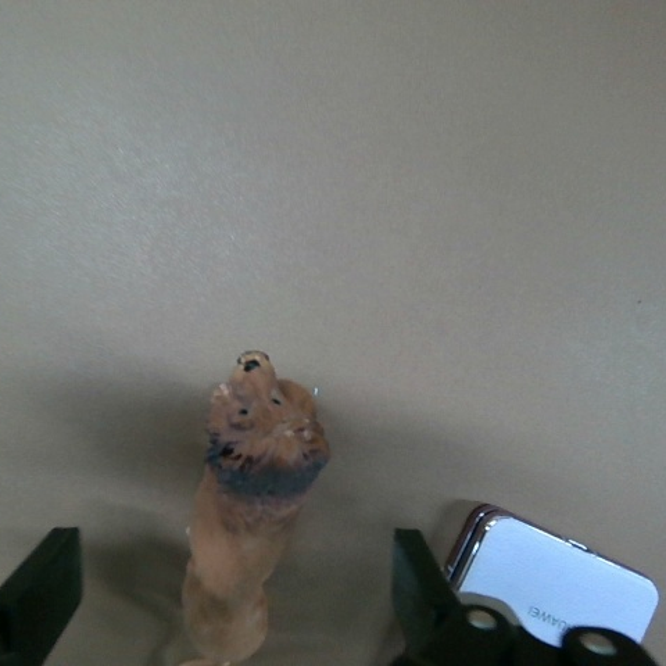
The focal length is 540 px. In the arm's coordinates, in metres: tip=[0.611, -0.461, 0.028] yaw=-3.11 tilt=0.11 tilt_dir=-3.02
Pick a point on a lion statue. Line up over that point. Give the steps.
Lion statue: pixel (247, 533)
Where the gripper would land: (238, 542)
Offset right in the picture ≈ 0.001 m
Offset up in the picture ≈ 0.011 m
Picture right, in the arm's axes = (cos(yaw), sin(yaw)) = (cos(-3.11), sin(-3.11)) = (-1.000, -0.032)
Picture up, in the arm's axes = (-sin(yaw), cos(yaw)) = (0.032, -1.000)
Move = offset right × picture right + offset up × picture up = 0.001 × (-1.000, -0.032) + 0.011 × (0.032, -1.000) = (-0.001, -0.011) m
New position = tip + move = (0.611, -0.461) + (-0.001, -0.011) = (0.610, -0.472) m
Length of the move = √((-0.001)² + (-0.011)²) = 0.011 m
Lined up to begin with (within 0.02 m)? 0.011 < 0.02, so yes
